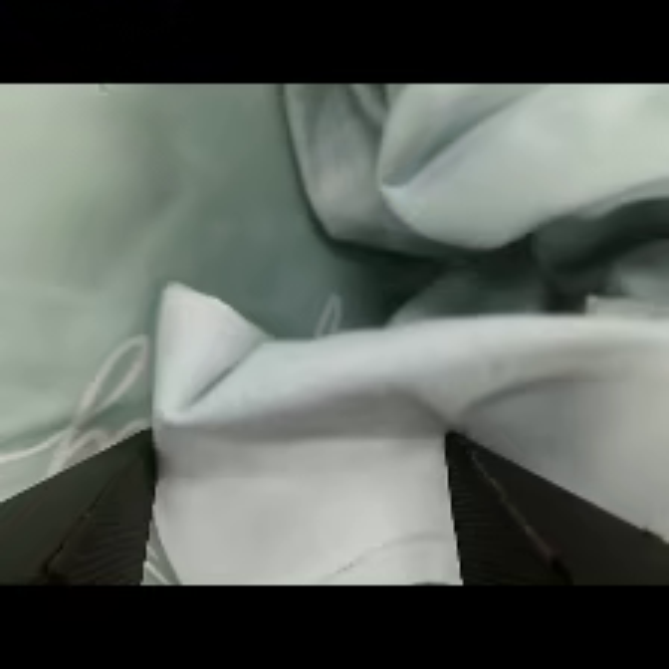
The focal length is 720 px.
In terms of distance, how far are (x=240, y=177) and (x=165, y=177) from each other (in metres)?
0.022

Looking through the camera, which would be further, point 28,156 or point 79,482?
point 28,156

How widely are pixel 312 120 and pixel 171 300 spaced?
0.066 meters

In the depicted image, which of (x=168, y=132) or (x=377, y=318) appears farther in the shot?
(x=377, y=318)

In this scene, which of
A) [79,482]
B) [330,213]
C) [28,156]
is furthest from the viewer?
[330,213]

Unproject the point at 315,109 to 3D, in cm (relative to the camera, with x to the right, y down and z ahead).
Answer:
(0.1, -6.5, 19.7)

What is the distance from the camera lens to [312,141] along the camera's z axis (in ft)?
0.654

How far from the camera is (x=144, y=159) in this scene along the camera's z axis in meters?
0.167

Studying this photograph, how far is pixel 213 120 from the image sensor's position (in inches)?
6.99

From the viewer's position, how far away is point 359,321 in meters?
0.229

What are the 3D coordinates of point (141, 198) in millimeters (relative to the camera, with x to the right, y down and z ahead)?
(-40, -35, 169)

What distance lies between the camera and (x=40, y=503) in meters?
0.089

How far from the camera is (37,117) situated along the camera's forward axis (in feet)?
0.488

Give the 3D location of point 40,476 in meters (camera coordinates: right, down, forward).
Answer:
(-0.063, 0.030, 0.167)

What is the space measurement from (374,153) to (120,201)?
84 mm

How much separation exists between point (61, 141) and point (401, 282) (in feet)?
0.395

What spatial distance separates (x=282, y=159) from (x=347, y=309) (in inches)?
2.08

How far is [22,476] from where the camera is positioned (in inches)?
6.46

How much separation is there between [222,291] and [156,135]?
4.3cm

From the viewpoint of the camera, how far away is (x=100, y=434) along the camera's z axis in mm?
175

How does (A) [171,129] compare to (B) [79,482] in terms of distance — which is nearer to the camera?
(B) [79,482]

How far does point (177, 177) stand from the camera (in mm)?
174

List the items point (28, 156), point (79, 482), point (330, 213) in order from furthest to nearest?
point (330, 213), point (28, 156), point (79, 482)
